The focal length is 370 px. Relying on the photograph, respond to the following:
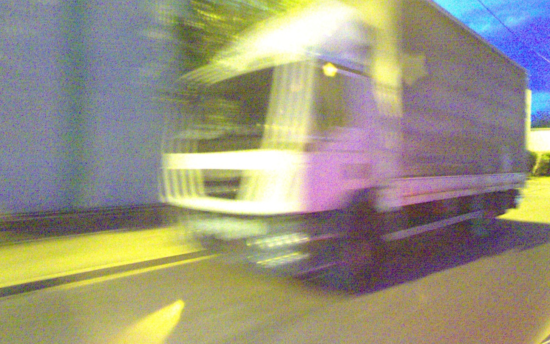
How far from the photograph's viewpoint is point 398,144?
4981mm

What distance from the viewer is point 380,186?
5046mm

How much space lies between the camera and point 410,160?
523 centimetres

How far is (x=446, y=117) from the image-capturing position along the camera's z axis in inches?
242

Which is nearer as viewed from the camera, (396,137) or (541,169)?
(396,137)

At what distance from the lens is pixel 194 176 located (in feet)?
15.9

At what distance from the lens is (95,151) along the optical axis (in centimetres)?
871

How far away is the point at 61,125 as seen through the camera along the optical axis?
8.15 m

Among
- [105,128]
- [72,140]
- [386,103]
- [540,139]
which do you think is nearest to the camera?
[386,103]

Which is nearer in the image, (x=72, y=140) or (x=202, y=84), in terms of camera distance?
(x=202, y=84)

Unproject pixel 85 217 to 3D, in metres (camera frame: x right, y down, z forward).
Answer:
(-4.23, 0.97, 8.08)

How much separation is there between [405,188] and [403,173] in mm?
188

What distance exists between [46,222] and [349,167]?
20.8 feet

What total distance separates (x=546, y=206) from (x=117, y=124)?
14.4m

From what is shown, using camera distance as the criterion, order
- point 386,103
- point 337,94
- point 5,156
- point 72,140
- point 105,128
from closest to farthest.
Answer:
point 337,94 → point 386,103 → point 5,156 → point 72,140 → point 105,128

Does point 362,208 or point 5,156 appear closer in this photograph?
point 362,208

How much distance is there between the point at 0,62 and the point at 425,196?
8376mm

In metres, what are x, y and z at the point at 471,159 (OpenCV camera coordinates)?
(3.52, -0.22, 7.01)

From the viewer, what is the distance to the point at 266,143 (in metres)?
3.97

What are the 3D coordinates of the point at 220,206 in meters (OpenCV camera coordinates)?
(-0.65, 0.39, 4.43)

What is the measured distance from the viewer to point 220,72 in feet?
15.7

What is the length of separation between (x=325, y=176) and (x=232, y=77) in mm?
1653

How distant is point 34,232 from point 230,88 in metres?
4.49
